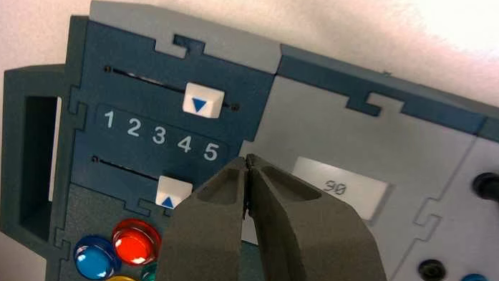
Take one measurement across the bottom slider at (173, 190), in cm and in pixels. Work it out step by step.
Physical size: about 1.5 cm
Opposite edges: (169, 207), (176, 179)
Apparent size = sqrt((176 - 169)^2 + (207 - 179)^2) = 29 px
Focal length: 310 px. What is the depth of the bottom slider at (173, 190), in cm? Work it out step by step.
Depth = focal length * physical size / apparent size = 310 * 1.5 / 29 = 16.0 cm
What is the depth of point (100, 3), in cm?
15.2
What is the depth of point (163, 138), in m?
0.168
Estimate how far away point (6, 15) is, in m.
0.257
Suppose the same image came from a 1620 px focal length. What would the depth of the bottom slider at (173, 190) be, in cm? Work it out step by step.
Depth = focal length * physical size / apparent size = 1620 * 1.5 / 29 = 83.8 cm
